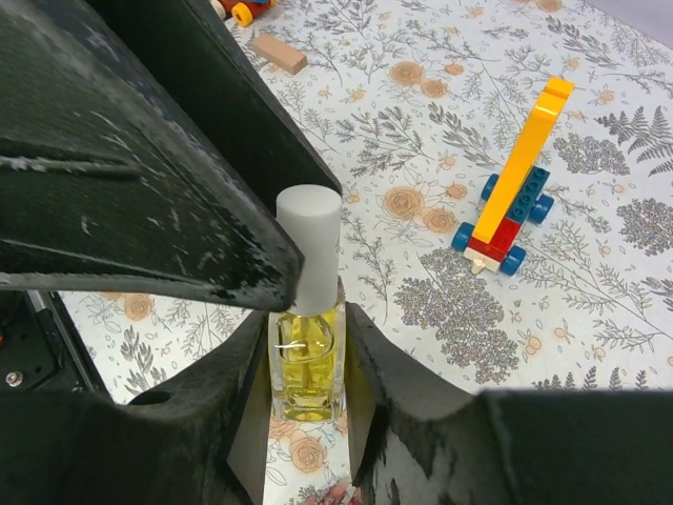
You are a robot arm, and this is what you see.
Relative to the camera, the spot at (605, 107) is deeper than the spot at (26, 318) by 8.4 cm.
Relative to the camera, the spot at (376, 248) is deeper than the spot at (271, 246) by 36.7 cm.
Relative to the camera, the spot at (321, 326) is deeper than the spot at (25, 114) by 4.1 cm.
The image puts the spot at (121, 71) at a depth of 7.0 cm.
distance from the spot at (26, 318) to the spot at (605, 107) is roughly 63.9 cm
